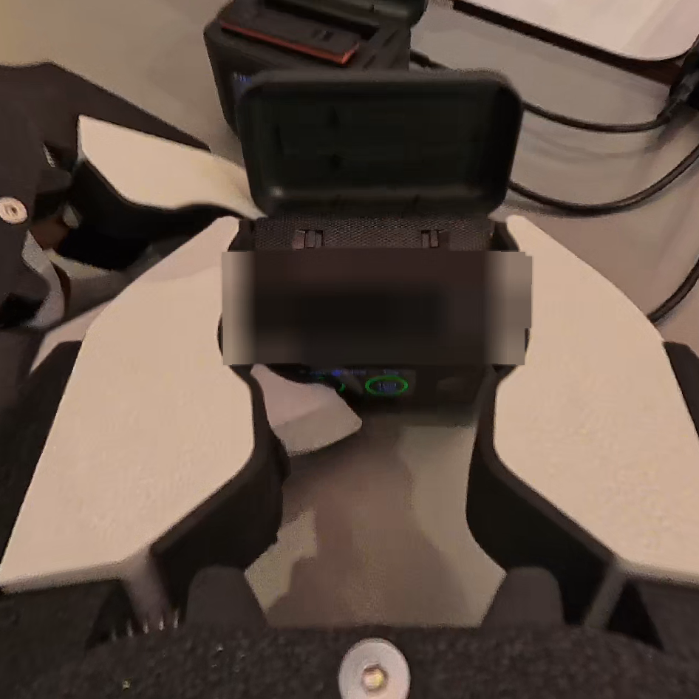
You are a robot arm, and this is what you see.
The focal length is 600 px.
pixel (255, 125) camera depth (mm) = 159
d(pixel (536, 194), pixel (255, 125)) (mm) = 125
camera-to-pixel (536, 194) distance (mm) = 231
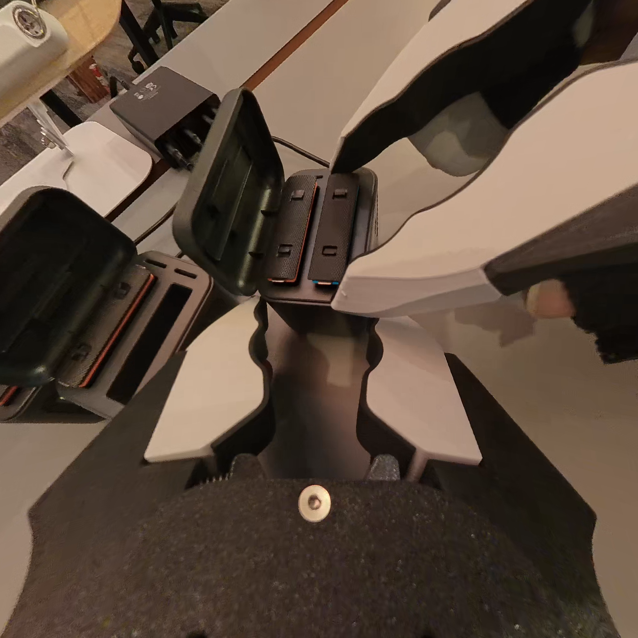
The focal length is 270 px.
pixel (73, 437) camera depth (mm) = 164
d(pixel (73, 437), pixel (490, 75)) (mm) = 264
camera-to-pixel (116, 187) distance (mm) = 245
